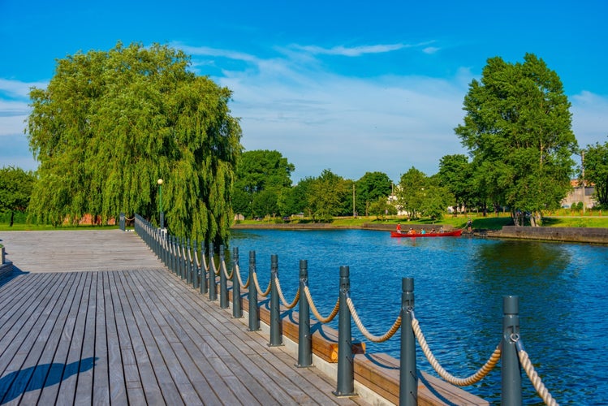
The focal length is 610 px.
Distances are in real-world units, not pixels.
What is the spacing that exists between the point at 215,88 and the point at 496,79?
114 feet

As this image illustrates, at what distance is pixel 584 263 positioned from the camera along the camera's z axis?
3588 centimetres

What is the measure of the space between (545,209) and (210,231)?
36477 mm

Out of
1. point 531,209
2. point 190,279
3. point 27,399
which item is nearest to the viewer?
point 27,399

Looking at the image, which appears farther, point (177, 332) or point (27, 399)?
point (177, 332)

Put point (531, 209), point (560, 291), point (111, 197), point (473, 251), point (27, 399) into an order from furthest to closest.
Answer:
1. point (531, 209)
2. point (473, 251)
3. point (111, 197)
4. point (560, 291)
5. point (27, 399)

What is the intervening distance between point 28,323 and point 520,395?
9.55m

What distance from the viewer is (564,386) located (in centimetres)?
1207

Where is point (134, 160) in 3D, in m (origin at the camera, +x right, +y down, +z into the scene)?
(-9.94, -2.50, 35.91)

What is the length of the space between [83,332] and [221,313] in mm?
2857

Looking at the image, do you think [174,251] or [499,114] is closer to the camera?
[174,251]

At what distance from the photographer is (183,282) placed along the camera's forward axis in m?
17.6

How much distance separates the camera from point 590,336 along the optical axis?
1648 centimetres

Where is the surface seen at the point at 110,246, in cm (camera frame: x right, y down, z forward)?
(-987, 222, 3133)

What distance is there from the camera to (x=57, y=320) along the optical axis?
11281mm

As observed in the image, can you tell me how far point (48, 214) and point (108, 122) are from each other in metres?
9.52

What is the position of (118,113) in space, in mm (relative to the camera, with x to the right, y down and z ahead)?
(-10793, -5231, 35750)

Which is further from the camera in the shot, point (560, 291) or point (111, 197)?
point (111, 197)

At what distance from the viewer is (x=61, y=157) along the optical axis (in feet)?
136

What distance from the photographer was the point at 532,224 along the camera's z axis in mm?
60625

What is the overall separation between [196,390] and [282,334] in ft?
8.26

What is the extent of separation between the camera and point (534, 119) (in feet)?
190

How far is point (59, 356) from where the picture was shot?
825cm
